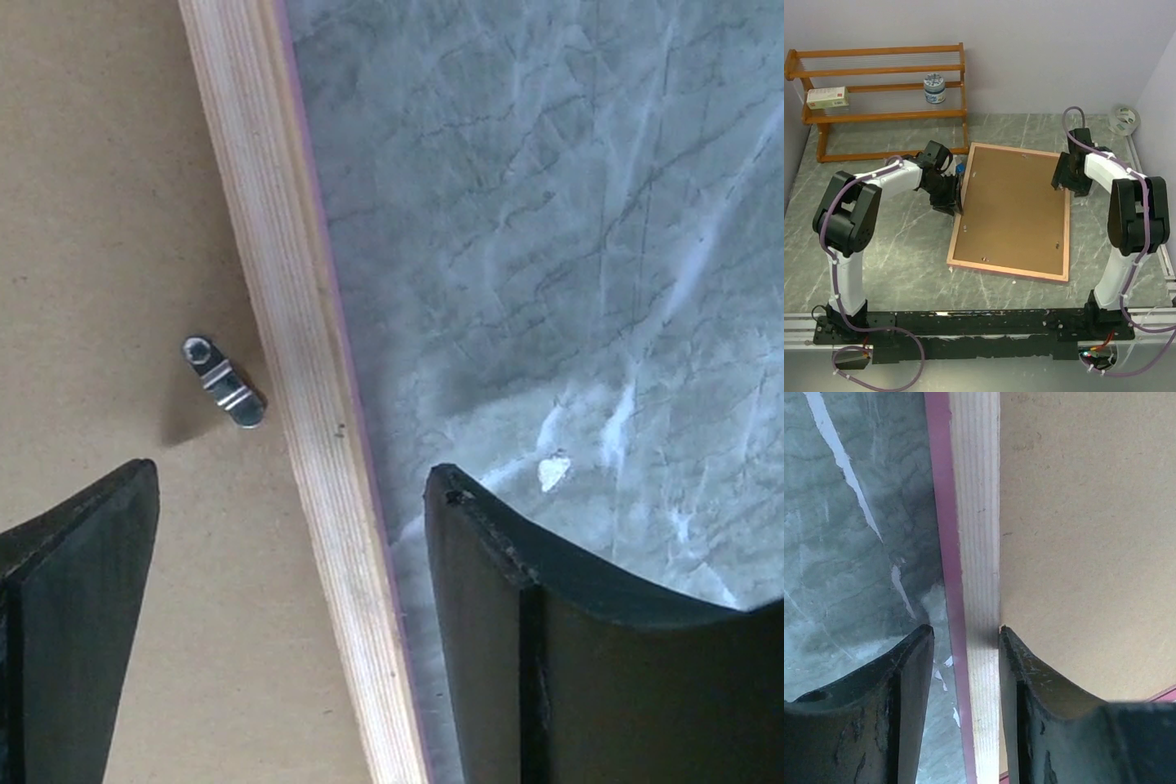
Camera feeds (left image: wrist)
Query: If the gripper moves 4.3 cm in the direction it points, is it still short of the small metal clip seen at [222, 383], or not?
(A) No
(B) Yes
Result: (A) No
Query: Relative to my fingertips, how far to the side is the small metal clip seen at [222, 383]?
Result: 1.6 cm to the left.
